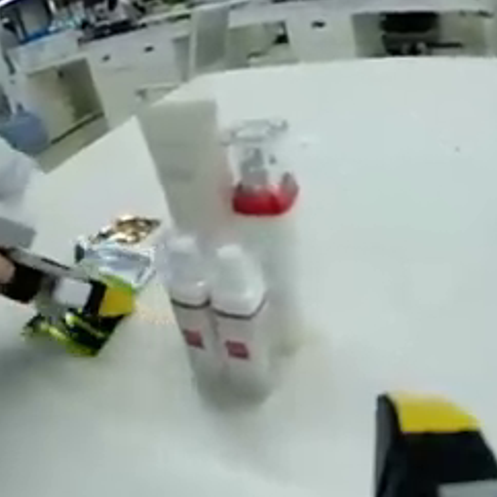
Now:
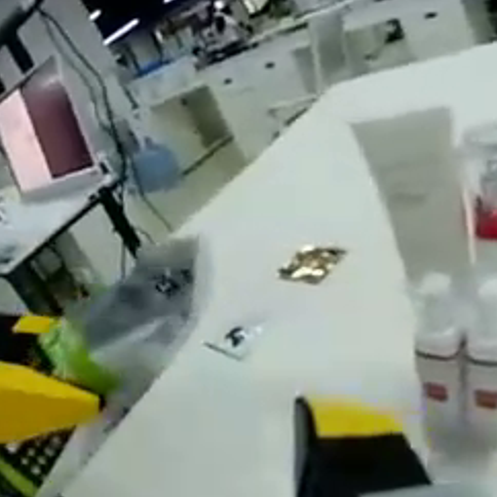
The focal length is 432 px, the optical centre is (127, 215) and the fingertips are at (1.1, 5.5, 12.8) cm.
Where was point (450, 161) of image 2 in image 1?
[214, 145]
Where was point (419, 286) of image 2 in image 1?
[169, 244]
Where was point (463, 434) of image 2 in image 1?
[222, 381]
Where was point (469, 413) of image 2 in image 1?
[227, 363]
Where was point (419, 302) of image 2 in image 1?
[170, 257]
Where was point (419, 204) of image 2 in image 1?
[188, 180]
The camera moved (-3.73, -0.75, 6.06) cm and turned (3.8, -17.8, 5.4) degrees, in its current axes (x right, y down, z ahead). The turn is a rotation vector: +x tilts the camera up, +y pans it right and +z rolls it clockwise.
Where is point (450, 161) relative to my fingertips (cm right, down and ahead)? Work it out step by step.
Same point in image 1: (214, 145)
Lens distortion: too large to triangulate
Depth: about 17.2 cm
Right of the camera: about 16.4 cm
Down from the camera: about -2.7 cm
From the fingertips = (right, down, depth) - fingertips = (16.4, -2.7, 17.2) - (1.1, 5.5, 12.8) = (15.3, -8.2, 4.4) cm
Between the fingers? no
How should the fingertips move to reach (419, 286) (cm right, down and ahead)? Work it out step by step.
Same point in image 1: (169, 244)
Lens distortion: too large to triangulate
Depth: about 17.2 cm
Right of the camera: about 14.2 cm
Down from the camera: about 3.4 cm
From the fingertips = (right, down, depth) - fingertips = (14.2, 3.4, 17.2) - (1.1, 5.5, 12.8) = (13.1, -2.1, 4.4) cm
Between the fingers? no
